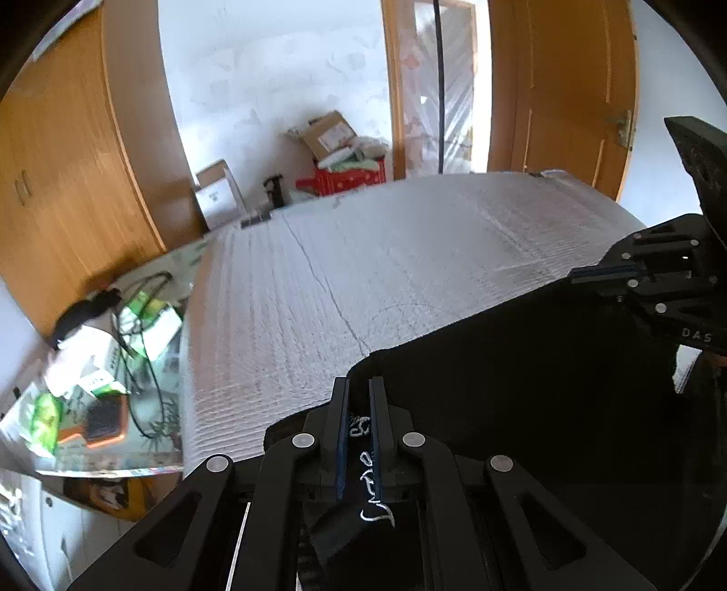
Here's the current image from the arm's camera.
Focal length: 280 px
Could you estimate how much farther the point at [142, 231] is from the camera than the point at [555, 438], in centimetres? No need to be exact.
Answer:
48 centimetres.
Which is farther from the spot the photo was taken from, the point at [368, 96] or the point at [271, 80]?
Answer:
The point at [368, 96].
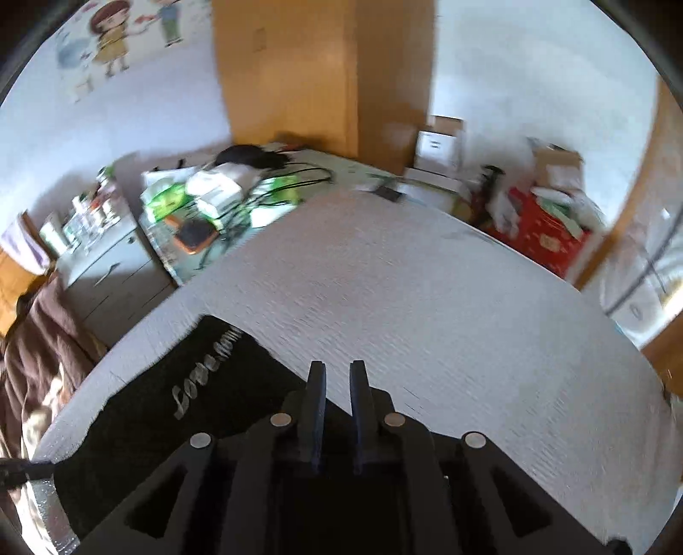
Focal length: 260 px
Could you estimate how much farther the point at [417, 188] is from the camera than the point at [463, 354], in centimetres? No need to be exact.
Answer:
71 centimetres.
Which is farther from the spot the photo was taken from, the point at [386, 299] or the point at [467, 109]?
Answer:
The point at [467, 109].
